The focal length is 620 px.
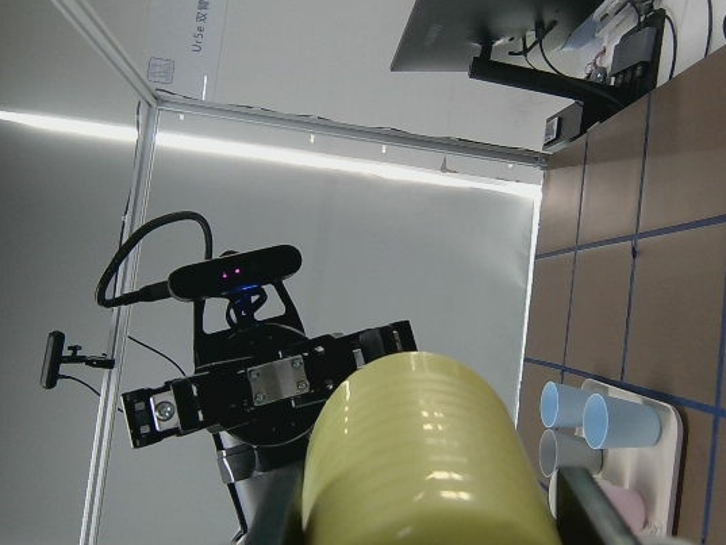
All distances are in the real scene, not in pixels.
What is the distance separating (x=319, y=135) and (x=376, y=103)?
2.856 ft

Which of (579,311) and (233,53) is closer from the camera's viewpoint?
(579,311)

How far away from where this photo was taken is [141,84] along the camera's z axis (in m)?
1.22

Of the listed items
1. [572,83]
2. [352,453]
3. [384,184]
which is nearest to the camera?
[352,453]

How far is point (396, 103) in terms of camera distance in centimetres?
232.1

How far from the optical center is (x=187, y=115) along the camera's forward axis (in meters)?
1.41

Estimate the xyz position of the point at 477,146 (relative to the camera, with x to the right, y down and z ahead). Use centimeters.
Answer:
(27.3, -29.9, 147.5)

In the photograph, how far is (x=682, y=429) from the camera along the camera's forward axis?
0.80 metres

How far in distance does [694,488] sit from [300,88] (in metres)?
1.92

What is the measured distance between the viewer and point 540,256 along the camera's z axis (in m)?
1.44

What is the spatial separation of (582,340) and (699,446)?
1.320 ft

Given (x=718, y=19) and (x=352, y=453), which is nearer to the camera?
(x=352, y=453)

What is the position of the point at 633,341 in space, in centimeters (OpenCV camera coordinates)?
(42.2, 10.8, 96.0)

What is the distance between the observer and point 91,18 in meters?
0.93

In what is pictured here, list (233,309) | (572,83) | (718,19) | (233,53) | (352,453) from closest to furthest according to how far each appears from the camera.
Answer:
(352,453) < (233,309) < (718,19) < (572,83) < (233,53)

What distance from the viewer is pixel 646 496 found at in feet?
2.82

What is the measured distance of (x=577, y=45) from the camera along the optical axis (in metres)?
1.36

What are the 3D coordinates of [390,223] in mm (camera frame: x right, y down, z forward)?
(93, -167, 2137)

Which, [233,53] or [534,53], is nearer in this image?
[534,53]

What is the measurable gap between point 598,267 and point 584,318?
0.337 ft

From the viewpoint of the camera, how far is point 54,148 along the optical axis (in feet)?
7.21

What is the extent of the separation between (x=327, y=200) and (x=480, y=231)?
1.762 feet

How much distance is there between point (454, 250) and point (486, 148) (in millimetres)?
709
